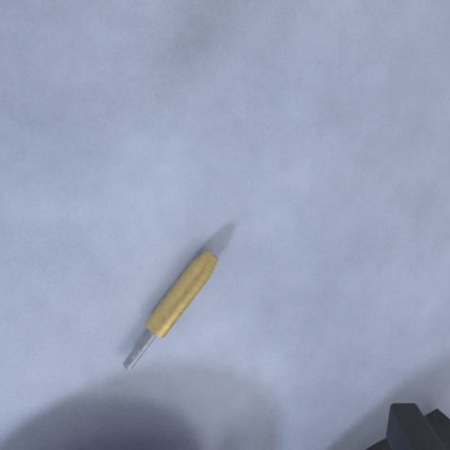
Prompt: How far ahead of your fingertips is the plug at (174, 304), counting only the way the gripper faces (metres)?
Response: 0.066 m forward.

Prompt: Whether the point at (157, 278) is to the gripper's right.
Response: no

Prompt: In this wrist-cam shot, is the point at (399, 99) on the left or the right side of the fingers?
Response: From what I can see, right.

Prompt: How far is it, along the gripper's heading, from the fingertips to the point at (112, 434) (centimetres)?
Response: That'd be 7.0 cm.

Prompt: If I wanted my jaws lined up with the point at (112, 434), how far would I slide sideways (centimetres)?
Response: Maybe 3.7 cm left.

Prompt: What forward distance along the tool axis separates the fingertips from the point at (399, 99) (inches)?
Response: The point at (399, 99): 4.4 in.

